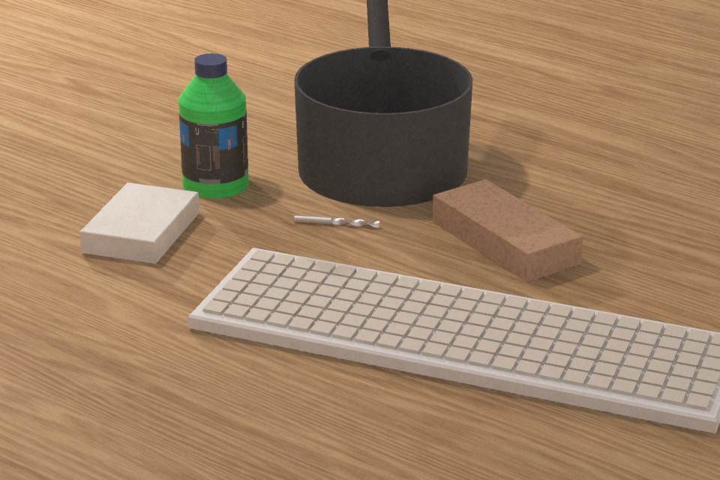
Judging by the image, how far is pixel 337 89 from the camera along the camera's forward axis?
1766 millimetres

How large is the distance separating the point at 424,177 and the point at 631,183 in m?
0.207

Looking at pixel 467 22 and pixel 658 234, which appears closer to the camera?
pixel 658 234

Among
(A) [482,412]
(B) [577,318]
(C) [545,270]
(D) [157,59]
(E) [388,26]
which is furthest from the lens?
(D) [157,59]

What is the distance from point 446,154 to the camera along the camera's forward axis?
166.0 cm

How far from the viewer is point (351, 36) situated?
205.5cm

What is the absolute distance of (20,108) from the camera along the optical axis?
6.125ft

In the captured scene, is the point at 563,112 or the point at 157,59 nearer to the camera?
the point at 563,112

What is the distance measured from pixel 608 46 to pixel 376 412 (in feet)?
2.660

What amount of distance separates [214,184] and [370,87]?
0.688 ft

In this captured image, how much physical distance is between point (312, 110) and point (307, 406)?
1.255ft

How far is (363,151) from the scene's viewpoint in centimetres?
163.5

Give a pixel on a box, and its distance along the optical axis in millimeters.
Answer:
[508, 230], 1554 millimeters

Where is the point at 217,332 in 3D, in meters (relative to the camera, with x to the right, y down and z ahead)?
(-0.116, 0.076, 1.447)

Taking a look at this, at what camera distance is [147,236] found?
1557mm

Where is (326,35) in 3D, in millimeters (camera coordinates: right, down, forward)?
(-39, -237, 2057)

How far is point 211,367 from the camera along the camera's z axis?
4.609 ft

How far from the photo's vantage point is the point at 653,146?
178.1 centimetres
